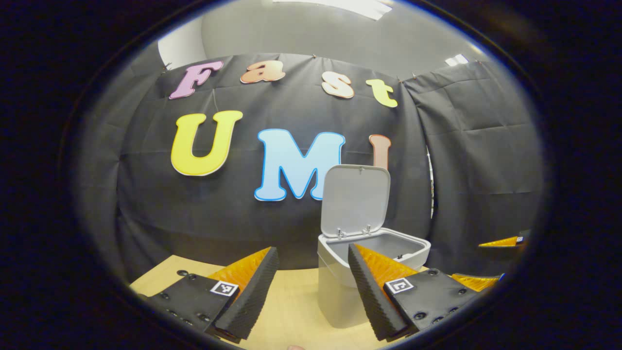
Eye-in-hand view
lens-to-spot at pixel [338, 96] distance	75.3 cm
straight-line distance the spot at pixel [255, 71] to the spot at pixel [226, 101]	29.2 cm
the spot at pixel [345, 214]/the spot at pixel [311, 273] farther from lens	the spot at pixel [311, 273]
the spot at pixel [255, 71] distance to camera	63.5 cm
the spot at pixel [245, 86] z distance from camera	61.2 cm
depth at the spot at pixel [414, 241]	26.8 cm
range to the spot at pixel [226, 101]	58.2 cm
